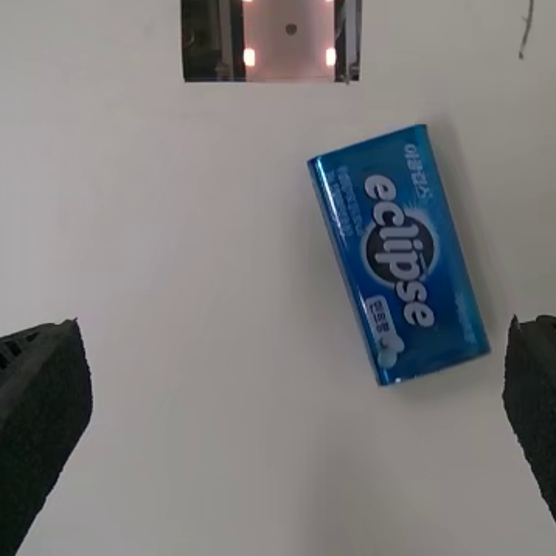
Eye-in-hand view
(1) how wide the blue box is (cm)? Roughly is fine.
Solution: about 4 centimeters
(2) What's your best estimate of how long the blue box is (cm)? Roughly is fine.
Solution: about 7 centimeters
